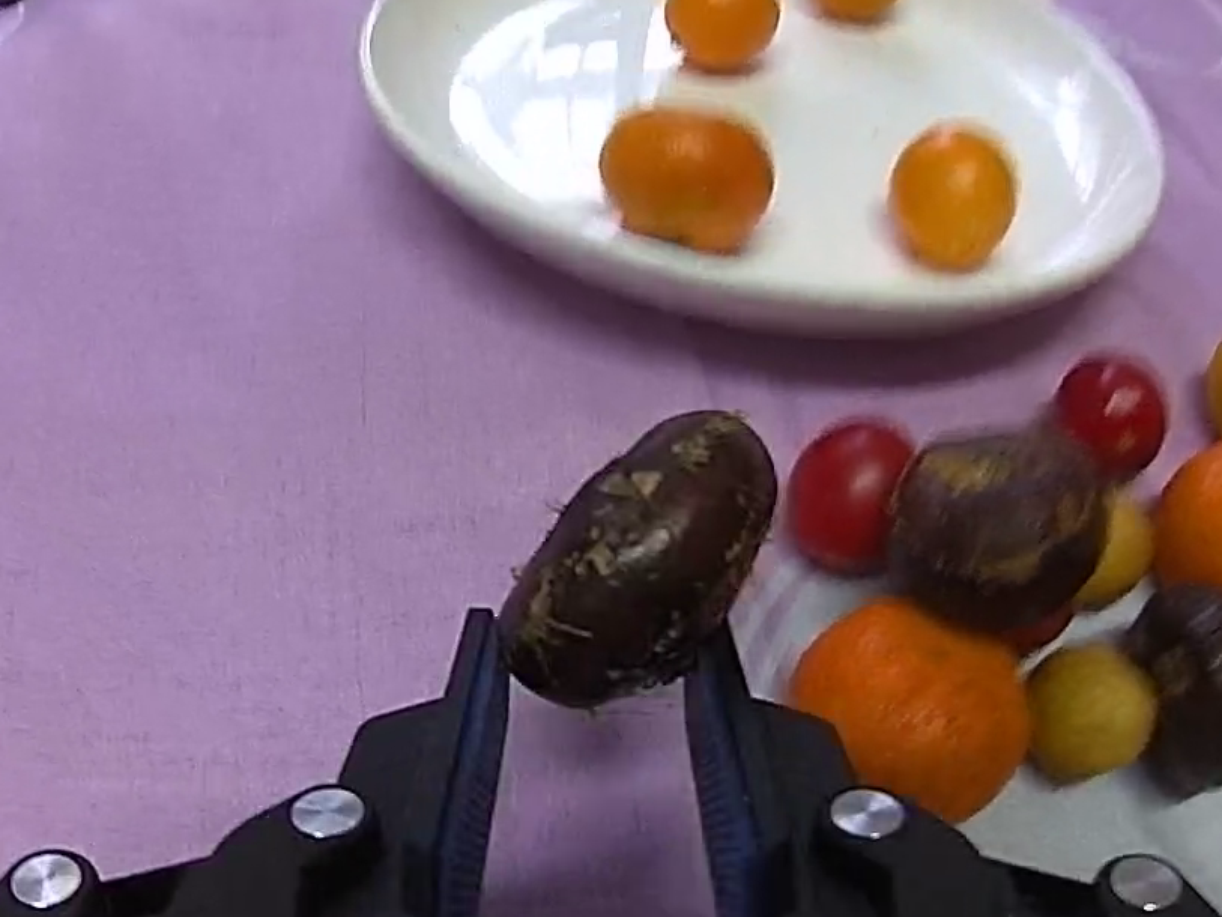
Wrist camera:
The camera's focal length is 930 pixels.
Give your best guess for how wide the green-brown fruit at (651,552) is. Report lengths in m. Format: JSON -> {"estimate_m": 0.022}
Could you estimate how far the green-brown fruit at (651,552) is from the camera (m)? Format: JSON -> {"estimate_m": 0.099}
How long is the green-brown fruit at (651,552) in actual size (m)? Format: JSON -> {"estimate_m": 0.041}
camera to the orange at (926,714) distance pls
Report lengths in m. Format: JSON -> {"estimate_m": 0.138}
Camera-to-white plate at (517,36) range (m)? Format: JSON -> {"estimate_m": 0.309}
